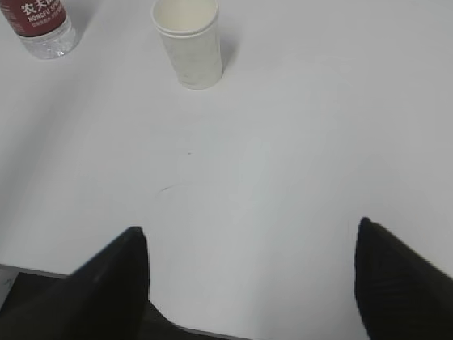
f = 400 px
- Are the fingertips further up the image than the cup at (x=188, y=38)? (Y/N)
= N.
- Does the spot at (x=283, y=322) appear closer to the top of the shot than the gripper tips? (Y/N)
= N.
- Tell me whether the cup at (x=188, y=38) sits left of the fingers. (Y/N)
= Y.
